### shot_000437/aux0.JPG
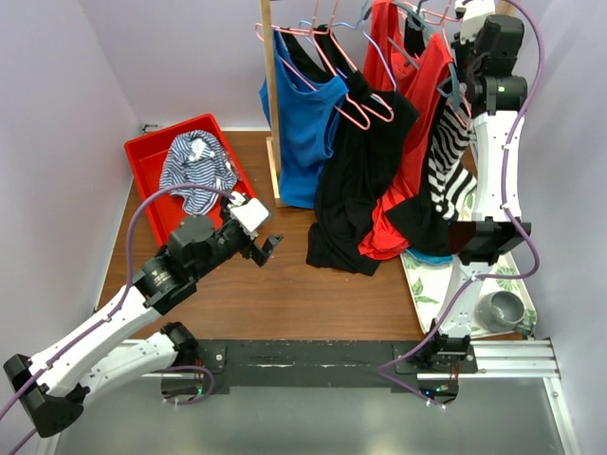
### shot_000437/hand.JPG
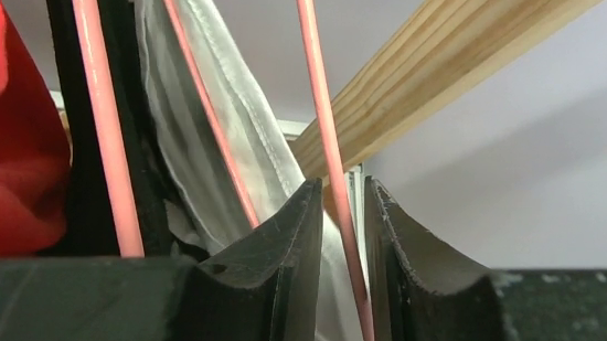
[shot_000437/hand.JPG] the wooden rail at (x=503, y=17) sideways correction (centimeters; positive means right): 6
